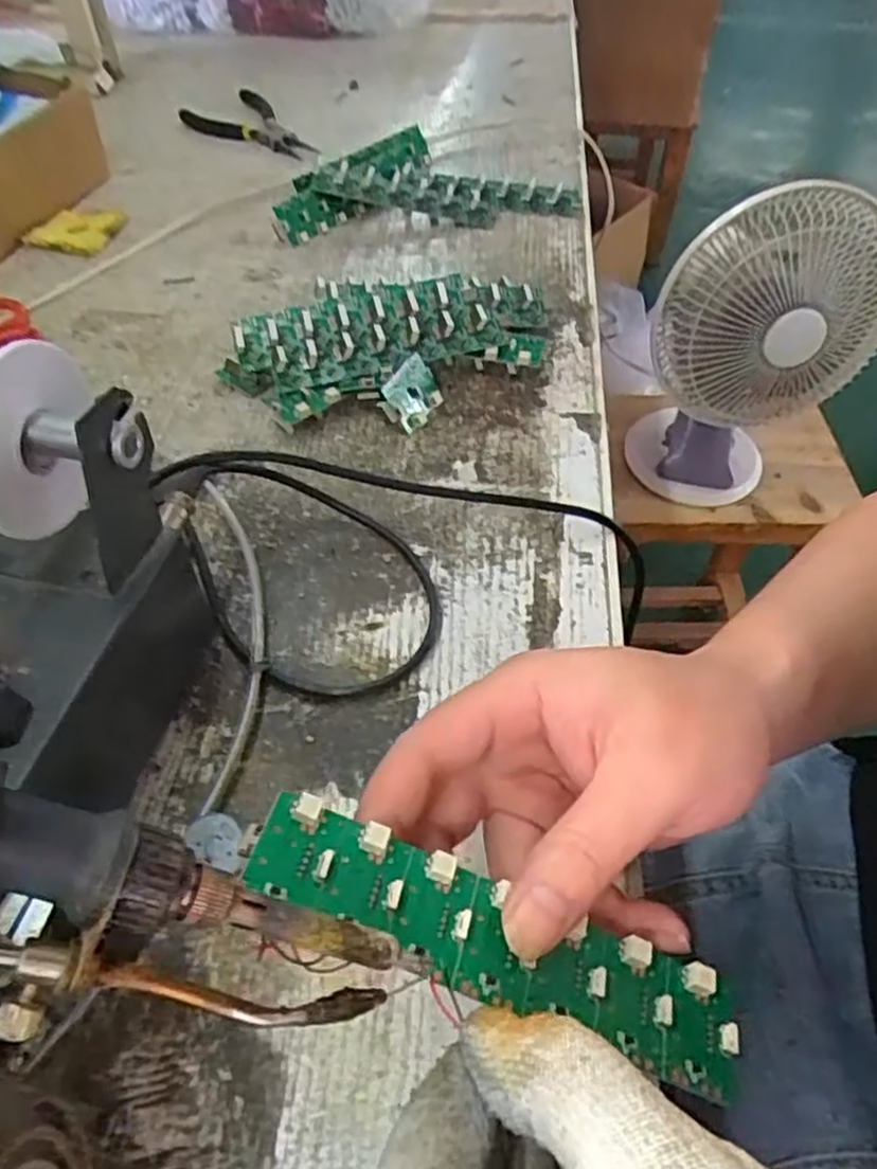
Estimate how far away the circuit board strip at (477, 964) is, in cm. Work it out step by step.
Edges: (256, 838), (738, 1052)
True size parallel to the image plane ~ 14.0 cm
Apparent size = sqrt((738 - 256)**2 + (1052 - 838)**2) = 527 px
Focal length ~ 770 px
Depth = focal length * true size / apparent size = 770 * 14.0 / 527 = 20.5 cm
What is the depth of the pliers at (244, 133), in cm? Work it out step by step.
Edges: (179, 116), (319, 153)
True size parallel to the image plane ~ 12.9 cm
Apparent size = sqrt((319 - 179)**2 + (153 - 116)**2) = 145 px
Depth = focal length * true size / apparent size = 770 * 12.9 / 145 = 68.5 cm
